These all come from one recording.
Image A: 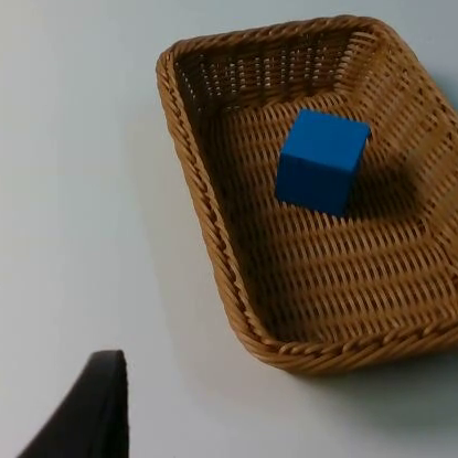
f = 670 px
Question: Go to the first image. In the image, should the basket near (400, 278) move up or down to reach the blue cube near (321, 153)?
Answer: Up

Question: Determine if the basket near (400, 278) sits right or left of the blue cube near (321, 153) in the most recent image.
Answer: Right

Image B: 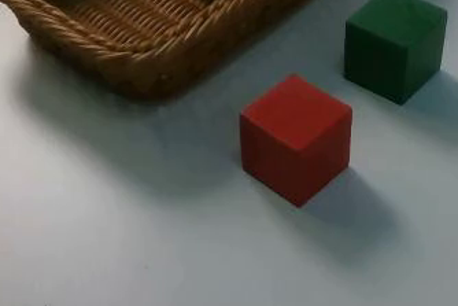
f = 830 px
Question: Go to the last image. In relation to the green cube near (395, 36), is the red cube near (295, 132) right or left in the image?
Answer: Left

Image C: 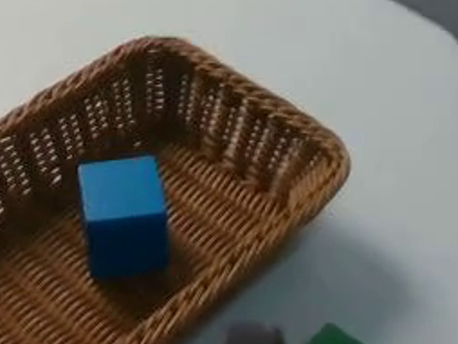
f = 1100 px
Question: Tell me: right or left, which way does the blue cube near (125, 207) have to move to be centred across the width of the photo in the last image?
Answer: Right

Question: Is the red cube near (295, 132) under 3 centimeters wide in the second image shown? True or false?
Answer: False

